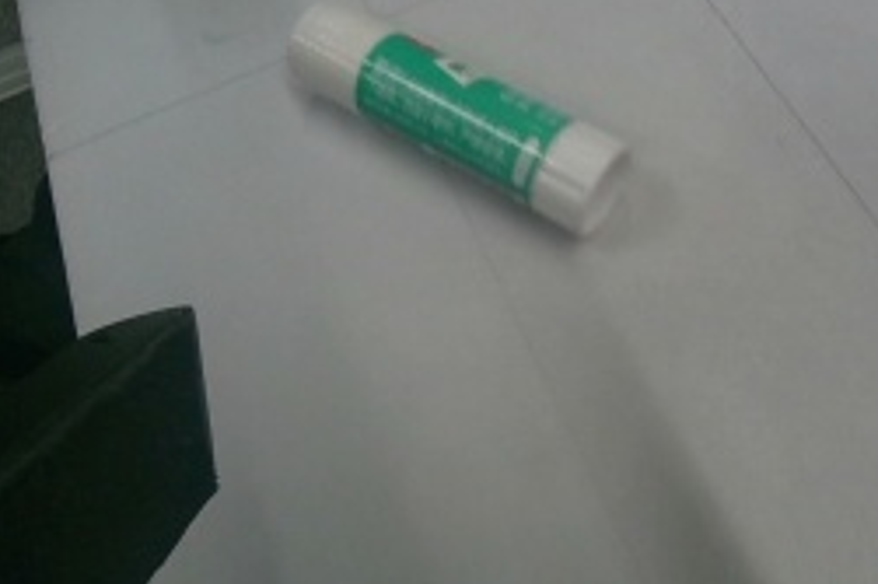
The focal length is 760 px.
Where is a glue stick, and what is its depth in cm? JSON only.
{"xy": [480, 124], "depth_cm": 18.6}
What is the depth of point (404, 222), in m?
0.20
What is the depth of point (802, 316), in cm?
18.2
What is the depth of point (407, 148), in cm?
21.4
